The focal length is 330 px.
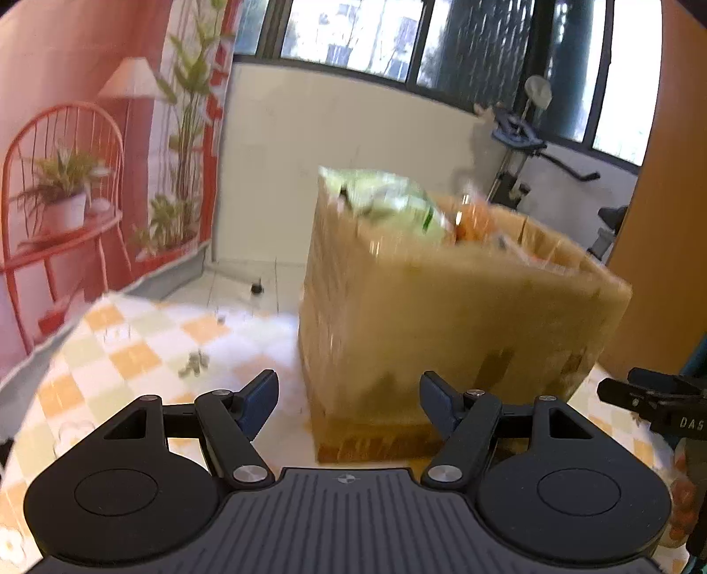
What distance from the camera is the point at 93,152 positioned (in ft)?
1.930

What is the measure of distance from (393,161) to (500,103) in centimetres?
81.2

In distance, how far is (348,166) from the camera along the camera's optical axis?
4.831 feet

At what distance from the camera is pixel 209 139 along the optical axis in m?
1.056

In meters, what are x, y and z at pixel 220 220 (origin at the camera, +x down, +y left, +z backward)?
(-0.387, 0.622, -1.461)

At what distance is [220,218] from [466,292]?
149.5cm

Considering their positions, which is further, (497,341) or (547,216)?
(547,216)

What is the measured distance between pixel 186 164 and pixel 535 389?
1.186 meters

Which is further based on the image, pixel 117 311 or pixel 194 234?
pixel 194 234

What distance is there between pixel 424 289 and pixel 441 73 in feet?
5.830

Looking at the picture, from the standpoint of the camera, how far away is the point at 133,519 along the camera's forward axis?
0.130 feet

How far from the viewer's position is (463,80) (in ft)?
4.729

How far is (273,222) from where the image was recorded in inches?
60.45

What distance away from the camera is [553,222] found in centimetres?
126.6

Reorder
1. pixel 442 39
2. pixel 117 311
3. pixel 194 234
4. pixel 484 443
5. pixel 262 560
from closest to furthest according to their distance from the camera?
pixel 262 560
pixel 484 443
pixel 117 311
pixel 194 234
pixel 442 39

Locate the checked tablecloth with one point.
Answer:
(133,353)

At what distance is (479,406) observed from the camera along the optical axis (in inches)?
3.58

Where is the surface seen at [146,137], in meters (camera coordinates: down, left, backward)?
(-0.486, 0.606, -0.753)
